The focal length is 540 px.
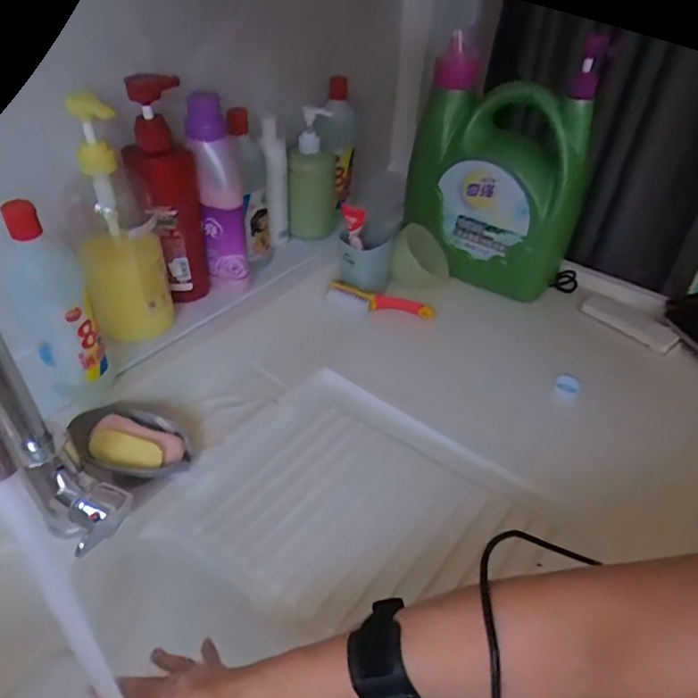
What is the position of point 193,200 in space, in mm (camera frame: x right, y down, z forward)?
(-179, -170, 621)

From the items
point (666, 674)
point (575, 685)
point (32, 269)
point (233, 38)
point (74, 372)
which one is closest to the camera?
point (666, 674)

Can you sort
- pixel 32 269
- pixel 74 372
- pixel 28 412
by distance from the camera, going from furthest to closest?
1. pixel 74 372
2. pixel 32 269
3. pixel 28 412

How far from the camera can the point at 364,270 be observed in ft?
2.520

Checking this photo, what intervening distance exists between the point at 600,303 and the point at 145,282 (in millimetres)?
636

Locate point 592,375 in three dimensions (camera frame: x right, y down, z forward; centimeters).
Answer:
(34.2, 3.7, 76.1)

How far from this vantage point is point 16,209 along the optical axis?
445mm

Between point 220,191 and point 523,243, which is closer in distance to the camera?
point 220,191

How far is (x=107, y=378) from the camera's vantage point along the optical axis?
0.573 m

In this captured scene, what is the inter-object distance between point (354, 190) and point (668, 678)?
93.6 centimetres

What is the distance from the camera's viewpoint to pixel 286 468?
595mm

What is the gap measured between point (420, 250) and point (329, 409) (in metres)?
0.337

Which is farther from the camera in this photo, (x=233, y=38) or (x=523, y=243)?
(x=523, y=243)

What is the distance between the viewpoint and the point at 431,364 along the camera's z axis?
2.651 feet

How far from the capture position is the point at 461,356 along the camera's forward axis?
31.36 inches

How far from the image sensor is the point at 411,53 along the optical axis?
0.792 metres

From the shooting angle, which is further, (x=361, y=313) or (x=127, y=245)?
(x=361, y=313)

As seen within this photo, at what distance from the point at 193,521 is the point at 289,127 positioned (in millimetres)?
496

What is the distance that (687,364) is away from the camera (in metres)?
0.723

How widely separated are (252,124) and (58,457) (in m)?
0.448

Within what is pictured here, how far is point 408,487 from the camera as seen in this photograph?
57.0cm

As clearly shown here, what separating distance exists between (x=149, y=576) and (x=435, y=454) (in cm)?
33.1

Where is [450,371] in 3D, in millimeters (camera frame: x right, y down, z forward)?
(151, 34, 806)
